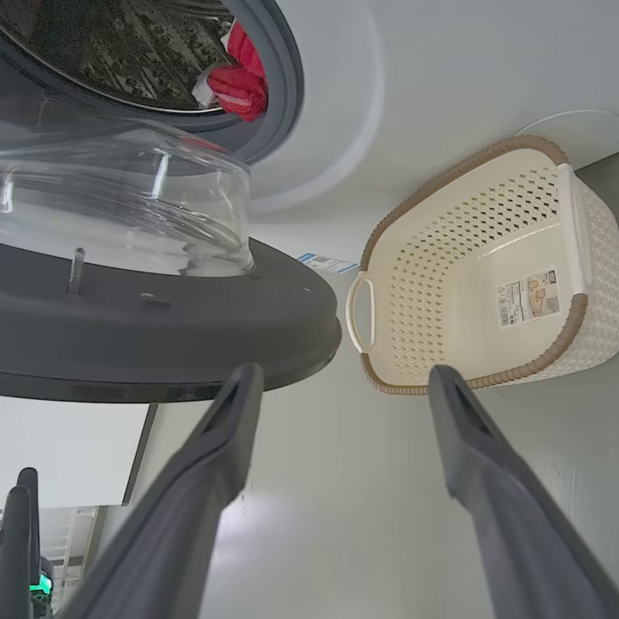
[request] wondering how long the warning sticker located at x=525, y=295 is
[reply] About 71 millimetres.
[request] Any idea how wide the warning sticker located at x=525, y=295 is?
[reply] About 49 millimetres.
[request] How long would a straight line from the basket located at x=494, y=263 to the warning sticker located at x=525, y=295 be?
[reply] About 65 millimetres.
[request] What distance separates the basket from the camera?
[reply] About 535 millimetres.
